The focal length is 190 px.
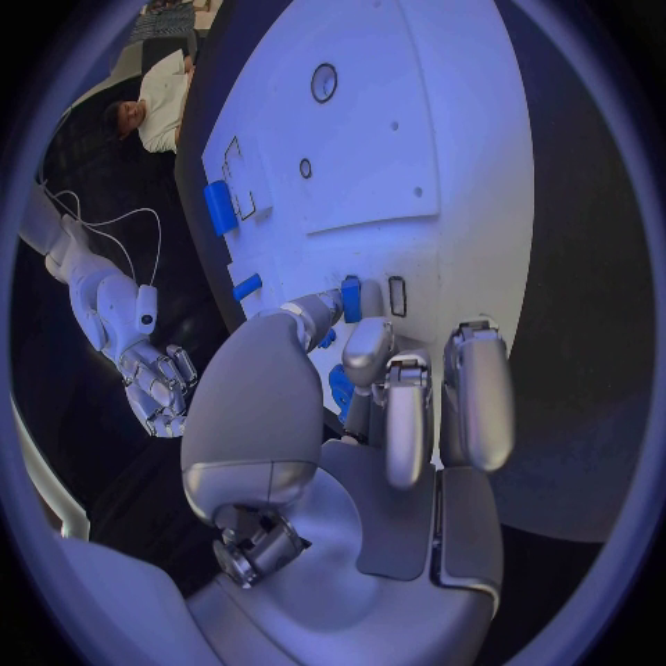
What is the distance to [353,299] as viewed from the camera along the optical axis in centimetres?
13.6
